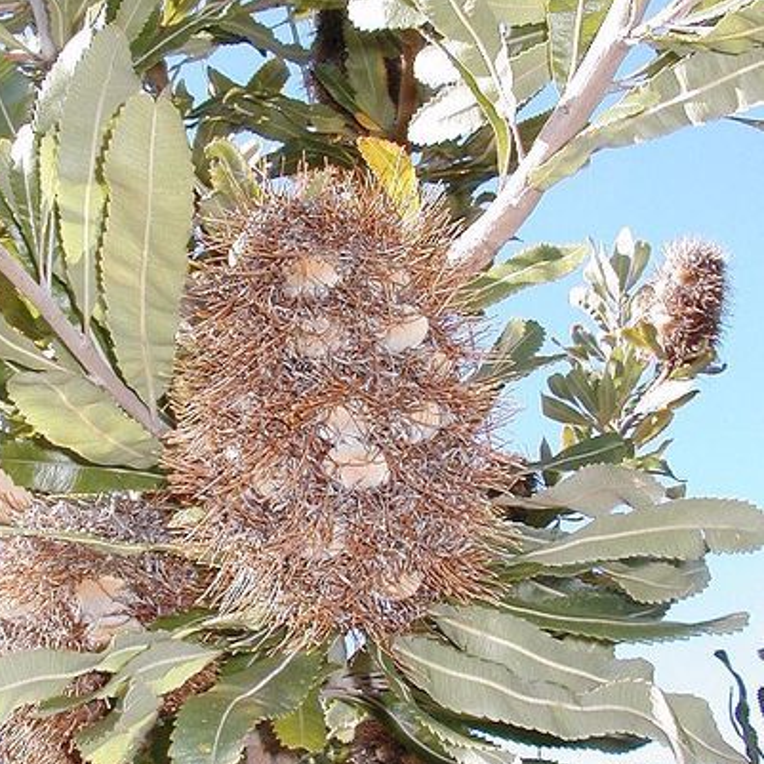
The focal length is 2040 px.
**Set the gripper width for the brown seed cone at pixel <334, 416>: how wide is it?**
Roughly 10.3 cm

**camera to the small cone at pixel <69, 622> distance pls**
Roughly 68.7 cm

**Depth estimate for the brown seed cone at pixel <334, 416>, please.**
Roughly 62.8 cm

**Could you tell me how far apart the small cone at pixel <69, 622> and the brown seed cone at pixel <334, 416> really are?**
Roughly 12.5 cm

